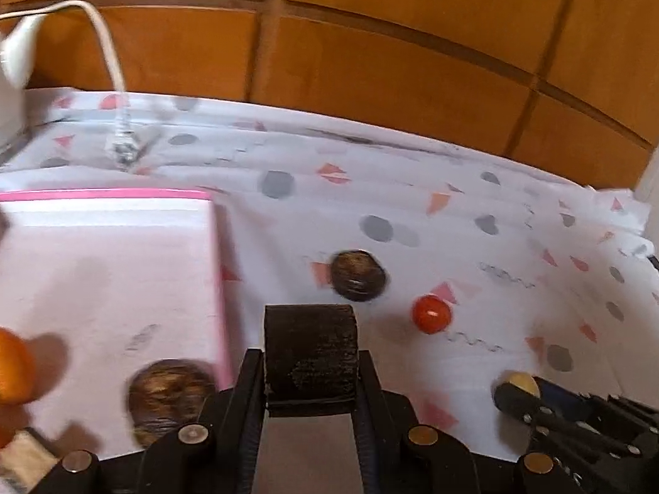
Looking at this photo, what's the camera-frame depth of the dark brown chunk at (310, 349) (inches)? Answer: 4.2
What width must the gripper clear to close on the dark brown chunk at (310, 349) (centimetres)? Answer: 2.7
